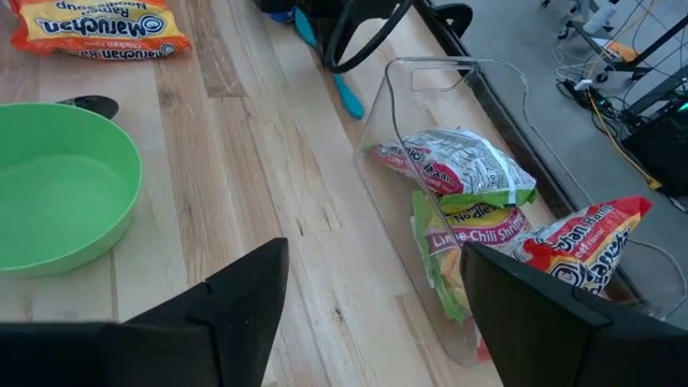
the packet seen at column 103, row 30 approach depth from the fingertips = 24.7 cm
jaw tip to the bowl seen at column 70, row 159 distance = 27.2 cm
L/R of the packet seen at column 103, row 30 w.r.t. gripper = left
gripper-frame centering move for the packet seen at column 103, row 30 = left by 22.7 cm, then up by 8.6 cm
